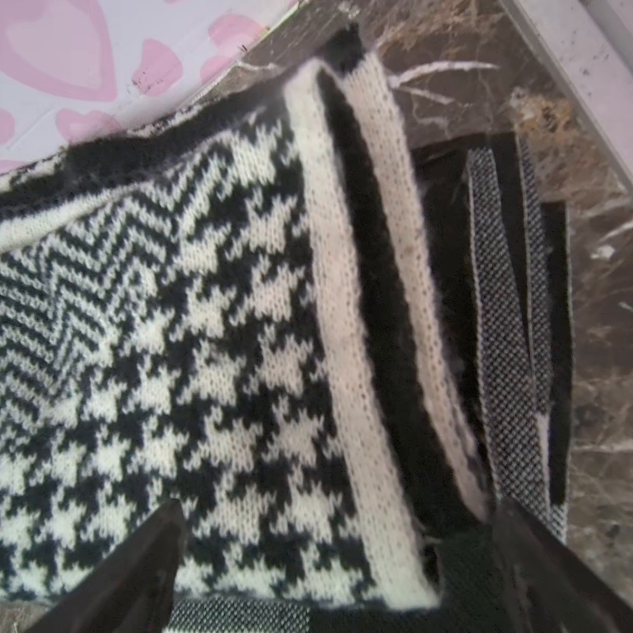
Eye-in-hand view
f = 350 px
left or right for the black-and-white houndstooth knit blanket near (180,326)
left
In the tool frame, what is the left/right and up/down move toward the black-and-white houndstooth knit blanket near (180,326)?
5.7 cm to the left / 2.9 cm up
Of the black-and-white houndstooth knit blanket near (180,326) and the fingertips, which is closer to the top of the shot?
the black-and-white houndstooth knit blanket near (180,326)
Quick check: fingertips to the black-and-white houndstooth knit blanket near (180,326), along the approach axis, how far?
4.9 cm
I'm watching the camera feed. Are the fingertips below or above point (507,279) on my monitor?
below
